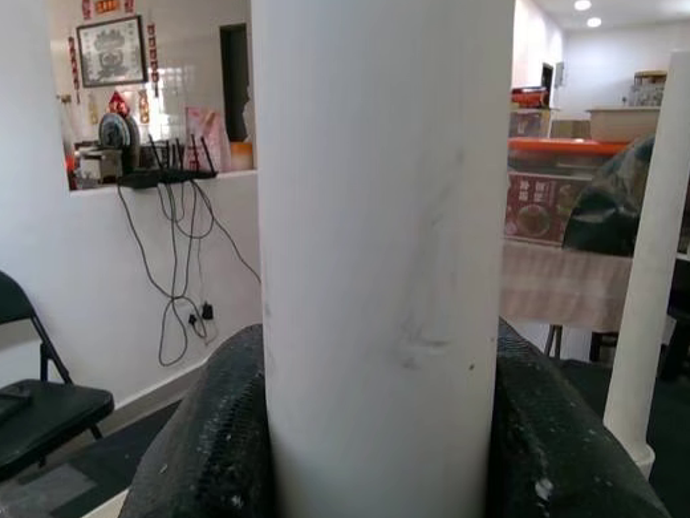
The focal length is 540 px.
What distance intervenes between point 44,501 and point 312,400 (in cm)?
57.0

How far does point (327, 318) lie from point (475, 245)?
1.9 centimetres

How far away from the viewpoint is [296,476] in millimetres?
64

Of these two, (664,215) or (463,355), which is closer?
(463,355)

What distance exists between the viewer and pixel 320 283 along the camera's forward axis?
6.0cm

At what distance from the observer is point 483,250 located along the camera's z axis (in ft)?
0.20

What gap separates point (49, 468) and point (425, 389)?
0.62 meters

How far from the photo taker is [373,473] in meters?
0.06

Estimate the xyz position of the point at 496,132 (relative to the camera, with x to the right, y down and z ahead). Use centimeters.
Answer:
(1.7, -1.4, 6.2)

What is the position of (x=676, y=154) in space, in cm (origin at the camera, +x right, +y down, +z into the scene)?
(23.8, -7.5, 39.8)

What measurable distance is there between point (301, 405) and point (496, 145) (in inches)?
1.47

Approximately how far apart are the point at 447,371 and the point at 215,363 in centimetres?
3.4

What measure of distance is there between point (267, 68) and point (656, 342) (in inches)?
20.26

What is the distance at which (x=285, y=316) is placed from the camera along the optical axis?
2.48 inches

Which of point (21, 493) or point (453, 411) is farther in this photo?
point (21, 493)

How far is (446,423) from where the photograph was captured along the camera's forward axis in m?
0.06

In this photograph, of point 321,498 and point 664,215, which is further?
point 664,215

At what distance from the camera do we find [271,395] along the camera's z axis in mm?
67

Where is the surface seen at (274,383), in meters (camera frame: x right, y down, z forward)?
(-0.009, 0.015, 0.066)

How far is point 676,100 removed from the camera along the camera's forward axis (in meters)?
0.39

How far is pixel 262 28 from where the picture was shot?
0.203 ft
